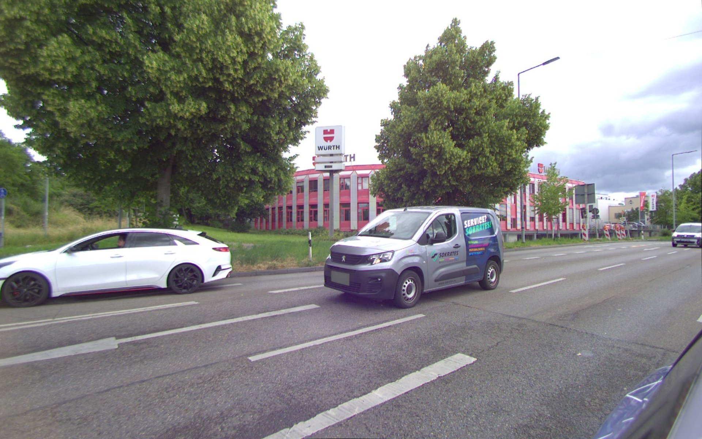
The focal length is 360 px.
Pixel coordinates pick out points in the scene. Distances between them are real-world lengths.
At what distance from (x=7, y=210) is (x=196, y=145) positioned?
69.0 ft

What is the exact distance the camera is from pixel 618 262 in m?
13.3

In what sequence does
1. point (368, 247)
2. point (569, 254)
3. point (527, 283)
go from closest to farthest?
1. point (368, 247)
2. point (527, 283)
3. point (569, 254)

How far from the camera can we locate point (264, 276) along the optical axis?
10.3 m

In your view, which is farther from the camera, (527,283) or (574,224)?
(574,224)

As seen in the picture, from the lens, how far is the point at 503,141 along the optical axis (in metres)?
17.1

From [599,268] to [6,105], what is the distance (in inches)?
756

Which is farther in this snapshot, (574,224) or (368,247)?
(574,224)

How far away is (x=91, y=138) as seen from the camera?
31.1 ft

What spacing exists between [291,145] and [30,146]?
297 inches

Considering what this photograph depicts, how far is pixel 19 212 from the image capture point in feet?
76.1

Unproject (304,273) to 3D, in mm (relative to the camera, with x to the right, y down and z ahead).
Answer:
(-1250, 1687, 10872)

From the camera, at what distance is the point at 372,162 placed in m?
40.4

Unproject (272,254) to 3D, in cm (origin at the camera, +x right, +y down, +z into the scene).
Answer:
(-270, 139, 1322)

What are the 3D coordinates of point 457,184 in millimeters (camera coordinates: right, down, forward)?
(6191, -1638, 20250)

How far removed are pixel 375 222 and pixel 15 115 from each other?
1147 centimetres

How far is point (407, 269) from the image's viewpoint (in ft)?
20.6

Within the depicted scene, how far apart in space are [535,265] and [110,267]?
12.2m

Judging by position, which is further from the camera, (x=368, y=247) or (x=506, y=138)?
(x=506, y=138)

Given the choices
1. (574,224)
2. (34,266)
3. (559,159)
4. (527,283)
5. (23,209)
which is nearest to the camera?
(34,266)

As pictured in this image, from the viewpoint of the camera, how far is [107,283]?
715cm

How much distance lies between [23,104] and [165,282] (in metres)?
8.28

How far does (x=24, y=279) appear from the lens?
6.83 metres
